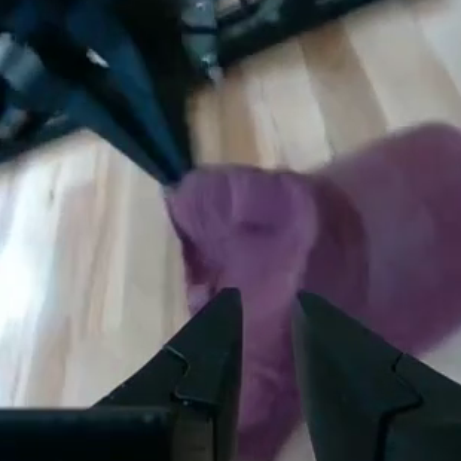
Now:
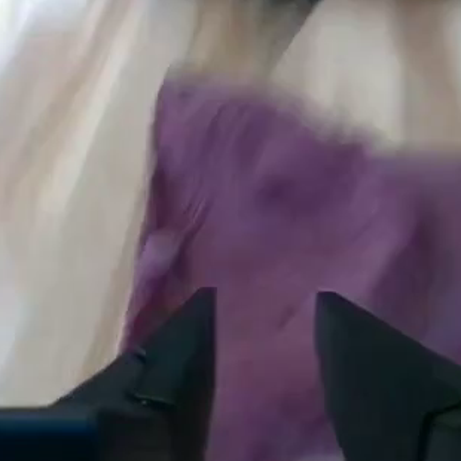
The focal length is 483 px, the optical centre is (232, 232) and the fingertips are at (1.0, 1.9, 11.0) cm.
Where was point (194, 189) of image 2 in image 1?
[206, 247]
